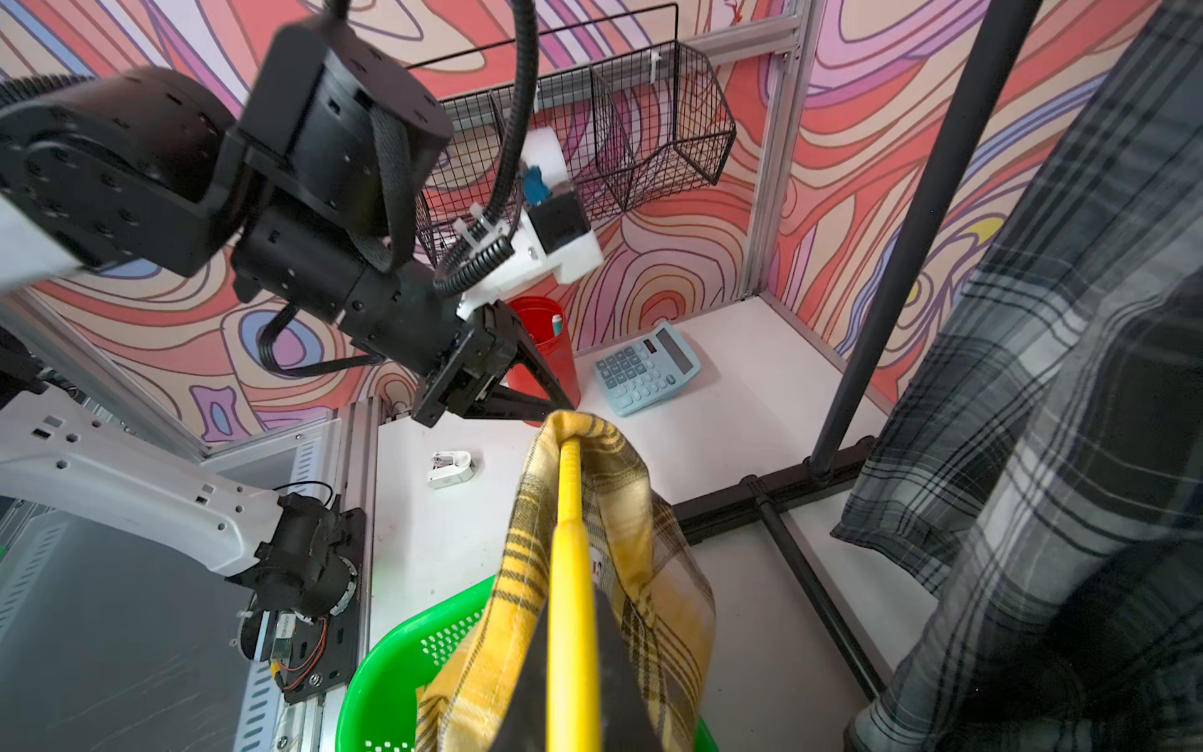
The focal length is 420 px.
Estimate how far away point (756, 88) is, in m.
0.608
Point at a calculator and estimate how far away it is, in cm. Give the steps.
Pixel: (645, 371)
Edges: (606, 395), (689, 346)
Apparent size = sqrt((689 - 606)^2 + (395 - 346)^2) = 96 px
Physical size: about 14.9 cm
Distance from the camera = focal length * physical size / apparent size = 420 * 14.9 / 96 = 65.2 cm
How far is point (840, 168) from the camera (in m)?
0.594
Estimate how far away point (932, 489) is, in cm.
38.4
